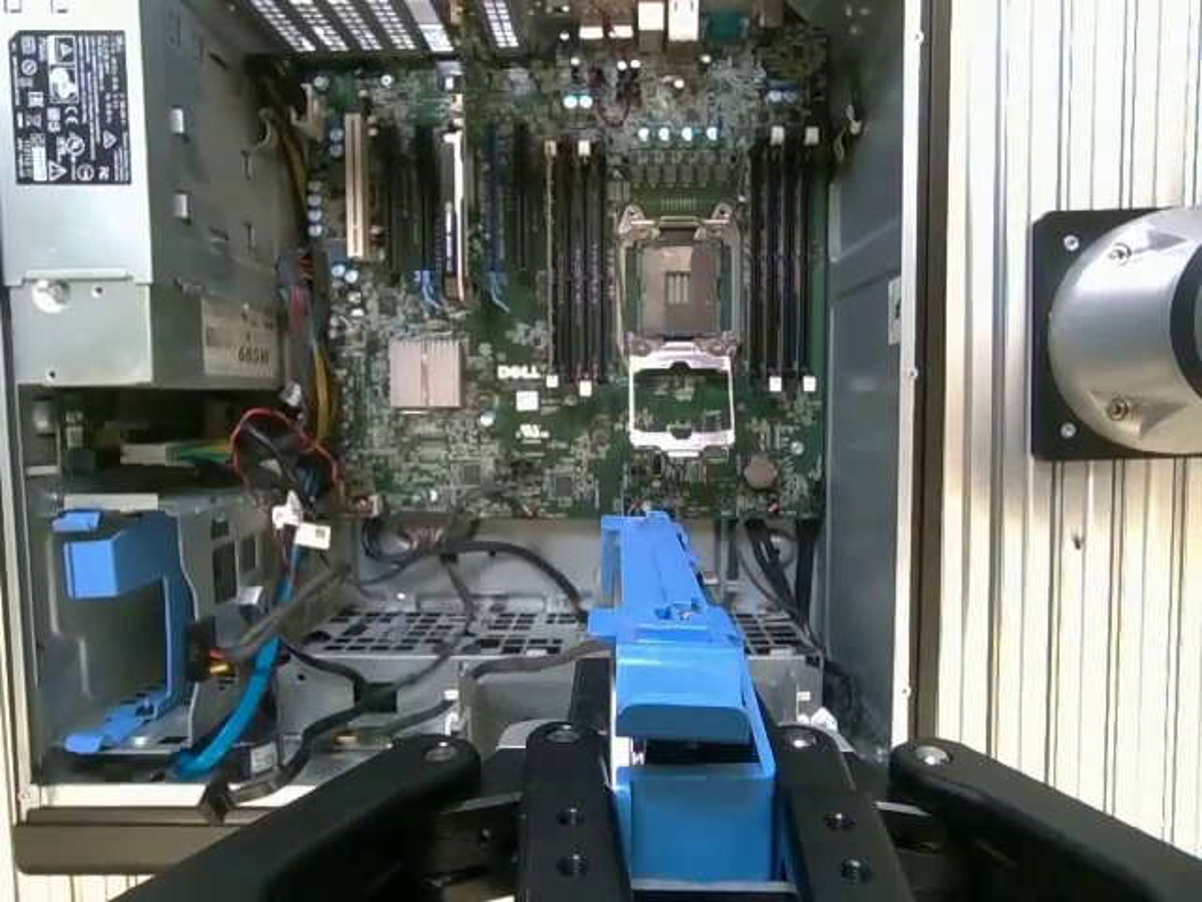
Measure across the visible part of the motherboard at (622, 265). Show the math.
Physical size ≈ 31.6 cm
Edge pixels: (318, 265), (823, 265)
Size in the image = 823 − 318 = 505 px
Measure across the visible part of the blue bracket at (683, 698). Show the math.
Physical size ≈ 2.2 cm
Edge pixels: (615, 709), (753, 688)
Size in the image = √((753 − 615)² + (709 − 688)²) = 140 px
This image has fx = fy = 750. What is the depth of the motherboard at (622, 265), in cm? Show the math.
Depth = focal length × physical size / size in the image = 750 × 31.6 / 505 = 46.9 cm
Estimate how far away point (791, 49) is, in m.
0.450
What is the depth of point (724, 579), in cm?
49.8
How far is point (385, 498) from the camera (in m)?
0.482
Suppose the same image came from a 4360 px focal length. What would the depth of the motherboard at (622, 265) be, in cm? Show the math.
Depth = focal length × physical size / size in the image = 4360 × 31.6 / 505 = 272.8 cm
